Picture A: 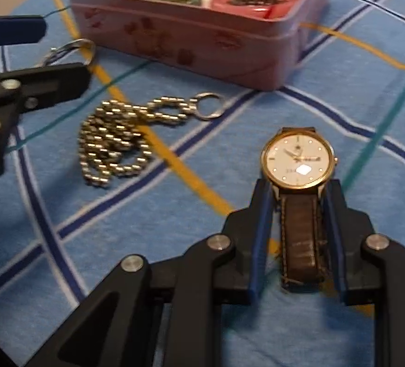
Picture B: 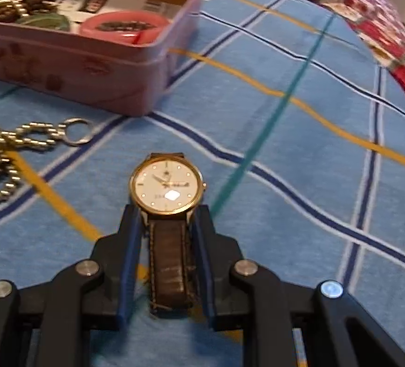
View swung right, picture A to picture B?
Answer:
yes
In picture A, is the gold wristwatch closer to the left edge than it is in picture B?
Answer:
no
